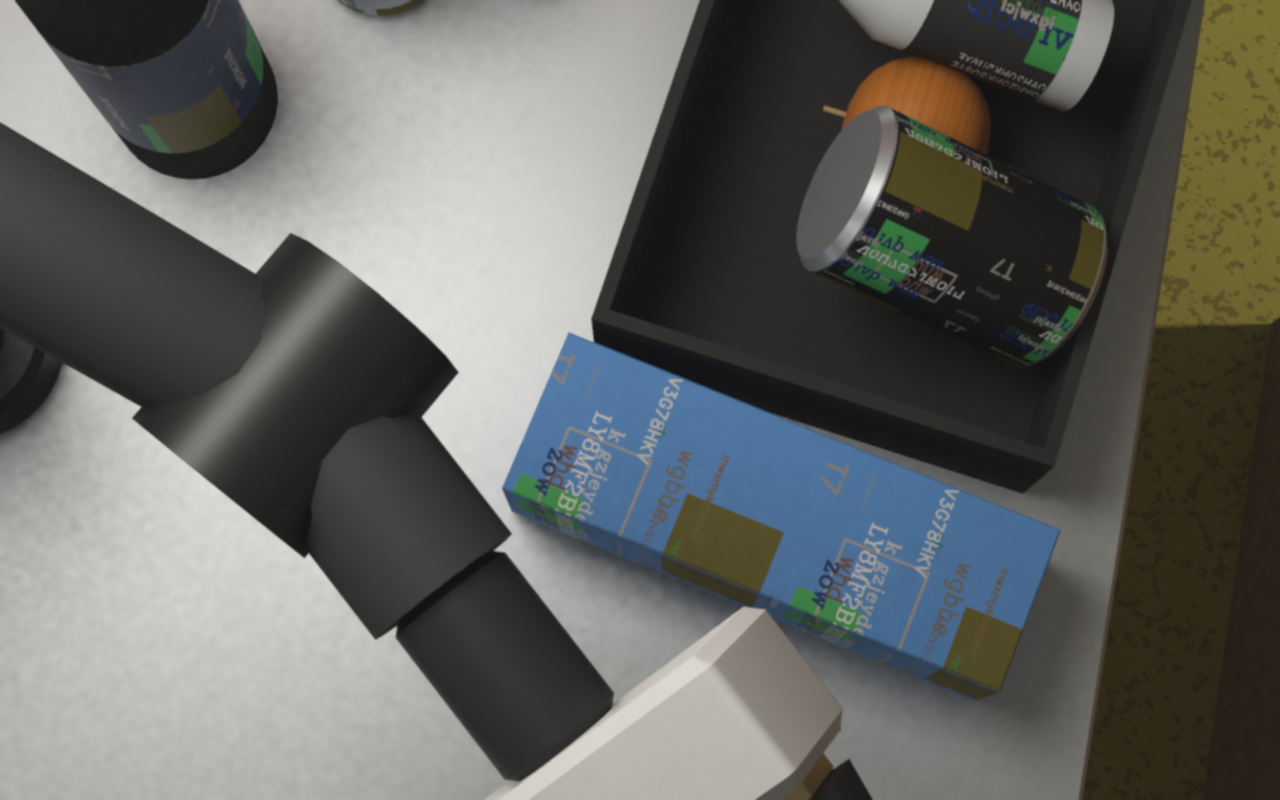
* **the can seen at (951, 237) depth (m):** 0.856
* **the box seen at (780, 519) depth estimate (m):** 0.883
* **point-to-point distance the box seen at (780, 519)–the can seen at (951, 237) (m):** 0.134
* **lens-to-point at (1111, 497) distance (m):** 0.955
* **the point at (781, 120) distance from lens (m):** 0.986
* **Euclidean the point at (781, 120)–the point at (158, 450) (m):** 0.318
* **the point at (158, 450) depth from viewpoint (m):** 0.960
* **the point at (788, 557) range from camera (m):** 0.880
